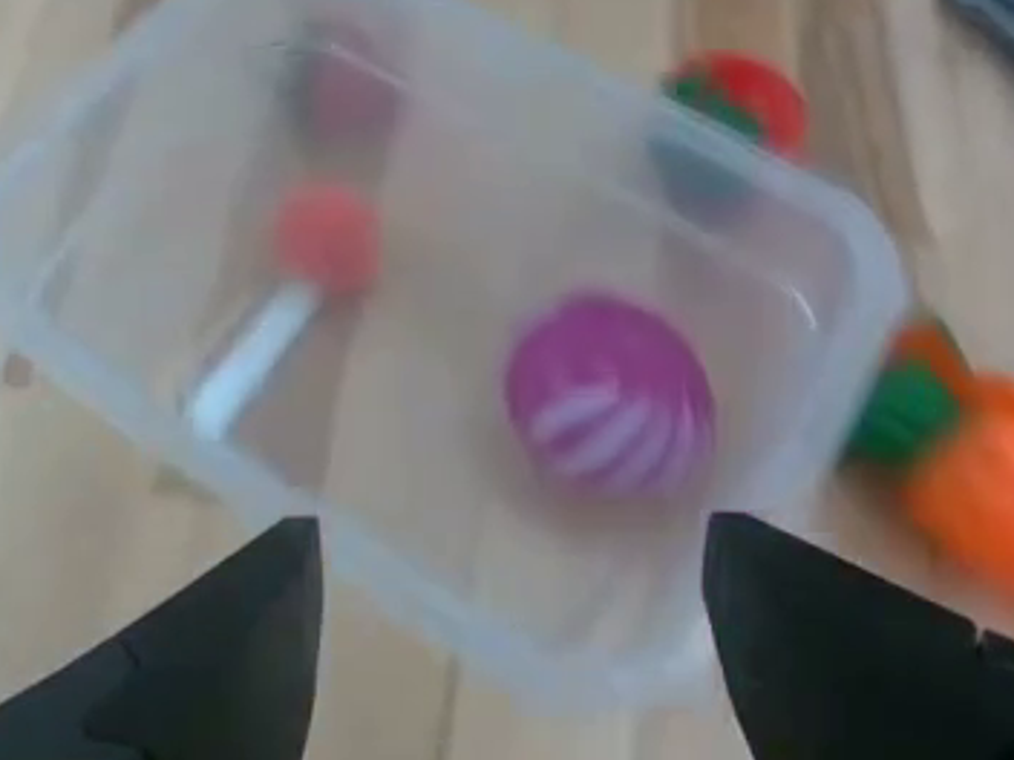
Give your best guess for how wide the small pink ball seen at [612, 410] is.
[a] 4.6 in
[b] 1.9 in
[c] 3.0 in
b
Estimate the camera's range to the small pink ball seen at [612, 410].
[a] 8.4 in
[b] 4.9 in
a
